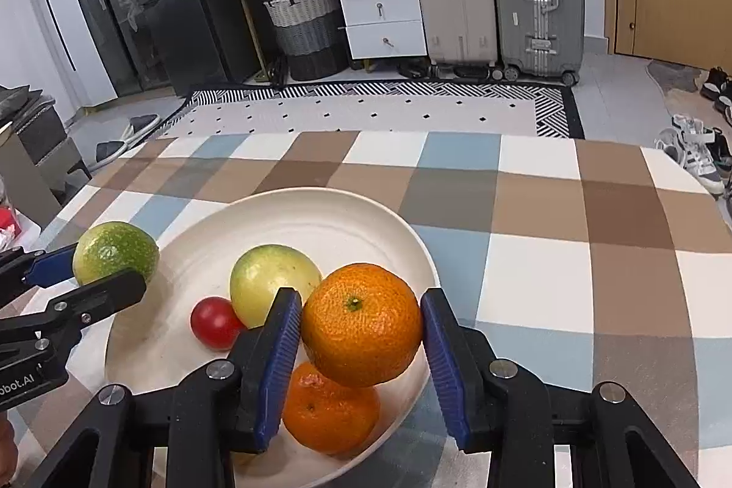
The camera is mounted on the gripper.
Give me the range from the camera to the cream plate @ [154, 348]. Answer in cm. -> Approximately 19.5 cm.
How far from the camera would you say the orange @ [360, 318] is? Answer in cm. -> 10.0 cm.
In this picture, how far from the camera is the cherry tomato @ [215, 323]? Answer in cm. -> About 17.8 cm from the camera.
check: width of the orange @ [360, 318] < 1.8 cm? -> No
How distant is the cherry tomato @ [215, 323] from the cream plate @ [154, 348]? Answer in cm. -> Straight line: 6.2 cm.
